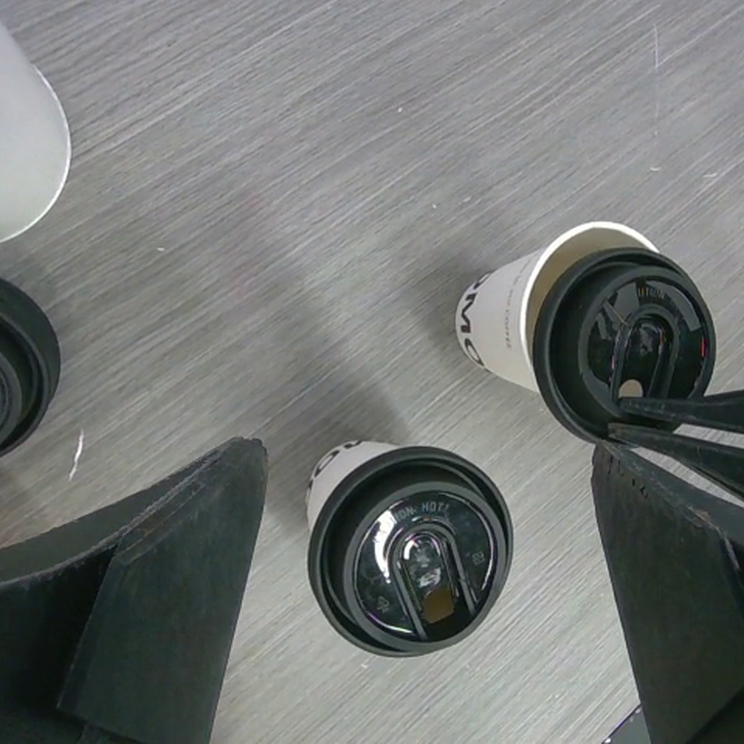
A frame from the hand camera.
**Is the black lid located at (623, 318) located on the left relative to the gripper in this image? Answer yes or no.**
no

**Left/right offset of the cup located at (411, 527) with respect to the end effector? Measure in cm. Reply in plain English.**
About 0.8 centimeters to the left.

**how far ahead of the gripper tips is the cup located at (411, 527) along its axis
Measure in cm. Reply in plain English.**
About 2.6 centimeters, forward only.

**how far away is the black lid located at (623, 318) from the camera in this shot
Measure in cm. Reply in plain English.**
Maybe 25.1 centimeters.

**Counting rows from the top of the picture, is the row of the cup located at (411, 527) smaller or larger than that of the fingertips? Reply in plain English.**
The row number is larger for the cup located at (411, 527).

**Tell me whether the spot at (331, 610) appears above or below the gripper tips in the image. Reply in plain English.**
The spot at (331, 610) appears below the gripper tips in the image.

